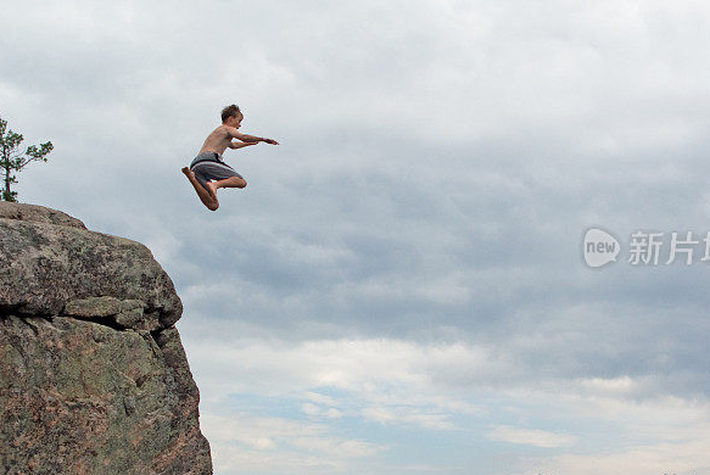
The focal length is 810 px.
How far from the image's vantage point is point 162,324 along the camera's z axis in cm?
2342

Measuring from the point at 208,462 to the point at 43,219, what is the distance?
333 inches

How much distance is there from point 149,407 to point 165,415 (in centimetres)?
52

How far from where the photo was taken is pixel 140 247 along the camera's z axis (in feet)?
76.8

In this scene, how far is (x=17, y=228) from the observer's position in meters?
20.8

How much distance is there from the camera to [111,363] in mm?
21423

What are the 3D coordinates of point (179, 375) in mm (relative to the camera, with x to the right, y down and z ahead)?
(-5004, 3930, 23005)

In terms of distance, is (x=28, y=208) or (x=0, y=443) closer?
(x=0, y=443)

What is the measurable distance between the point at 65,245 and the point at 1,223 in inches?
65.5

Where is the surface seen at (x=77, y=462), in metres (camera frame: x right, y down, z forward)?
(-6.90, 5.57, 20.07)

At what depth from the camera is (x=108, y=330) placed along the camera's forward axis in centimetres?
2162

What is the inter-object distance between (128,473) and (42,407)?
2837mm

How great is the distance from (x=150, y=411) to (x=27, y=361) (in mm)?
3531

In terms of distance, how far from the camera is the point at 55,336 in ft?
67.4

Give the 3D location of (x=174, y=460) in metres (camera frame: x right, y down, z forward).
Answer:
(-4.93, 6.09, 22.02)

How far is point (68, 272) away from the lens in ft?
70.1

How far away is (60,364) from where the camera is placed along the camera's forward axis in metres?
20.5

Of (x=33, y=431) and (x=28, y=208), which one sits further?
(x=28, y=208)

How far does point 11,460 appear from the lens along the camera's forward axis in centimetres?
1920

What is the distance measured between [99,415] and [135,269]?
169 inches

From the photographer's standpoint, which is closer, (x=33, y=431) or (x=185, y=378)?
(x=33, y=431)
